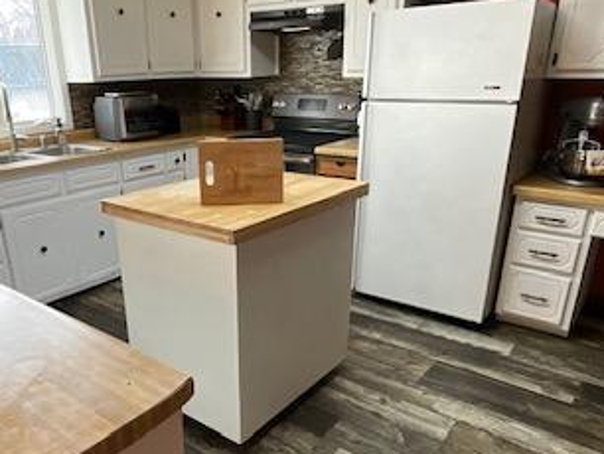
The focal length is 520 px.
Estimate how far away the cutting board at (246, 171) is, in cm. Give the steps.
Opposite edges: (198, 171), (284, 171)
Real size ≈ 29.7 cm
Size in the image = 284 − 198 = 86 px
Depth = focal length × real size / size in the image = 520 × 29.7 / 86 = 179.6 cm
